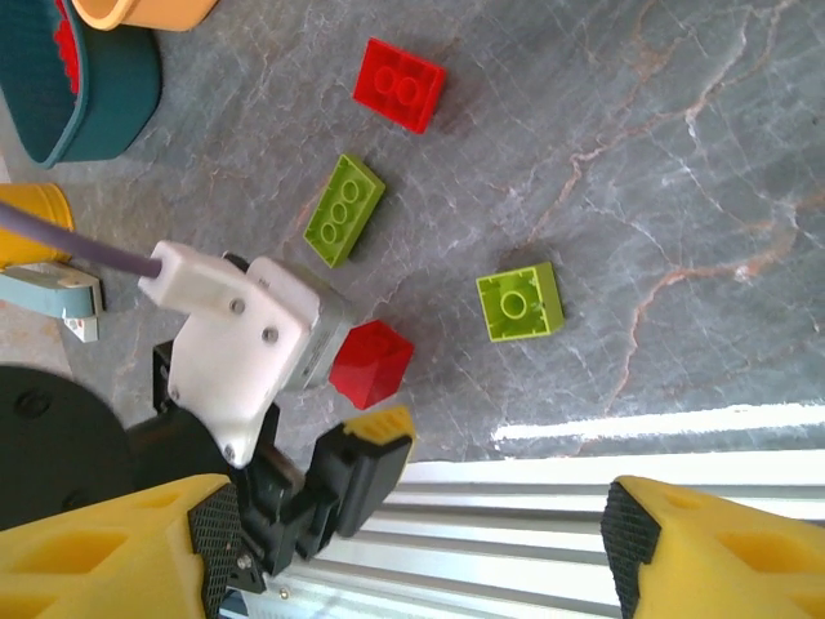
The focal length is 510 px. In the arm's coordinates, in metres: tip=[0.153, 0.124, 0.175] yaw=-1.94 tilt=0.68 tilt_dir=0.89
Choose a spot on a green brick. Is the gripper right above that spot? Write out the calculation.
Green brick: at (351, 196)
Spot straight below the gripper: (649, 307)
Offset right in the picture ≈ -0.169 m
Offset up in the picture ≈ 0.044 m
Picture right, in the arm's axes = (cos(yaw), sin(yaw)) = (cos(-1.94), sin(-1.94)) = (-0.361, -0.933)
Picture up, in the arm's axes = (-sin(yaw), cos(yaw)) = (0.933, -0.361)
Move = offset right × picture right + offset up × picture up = -0.169 × (-0.361, -0.933) + 0.044 × (0.933, -0.361) = (0.102, 0.142) m
New position = tip + move = (0.153, 0.124) + (0.102, 0.142) = (0.255, 0.266) m
Distance to move = √(0.102² + 0.142²) = 0.175 m
Lined up (within 0.02 m)? 0.175 ≥ 0.02, so no
